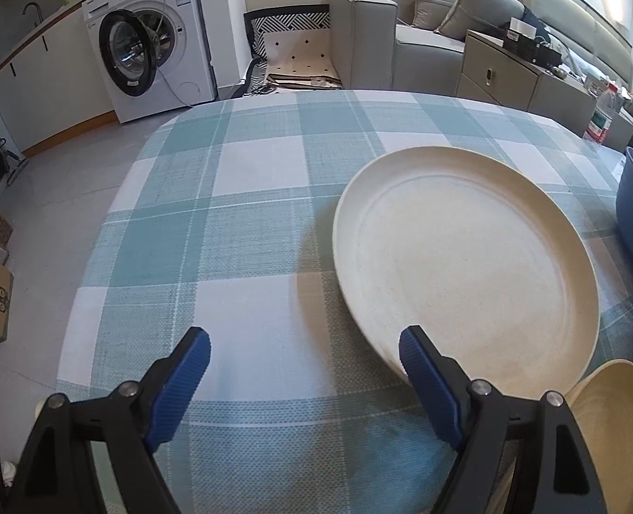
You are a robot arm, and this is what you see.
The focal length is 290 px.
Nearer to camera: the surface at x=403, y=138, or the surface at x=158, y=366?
The surface at x=158, y=366
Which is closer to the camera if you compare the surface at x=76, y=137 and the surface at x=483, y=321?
The surface at x=483, y=321
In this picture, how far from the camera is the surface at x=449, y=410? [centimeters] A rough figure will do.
Roughly 7 cm
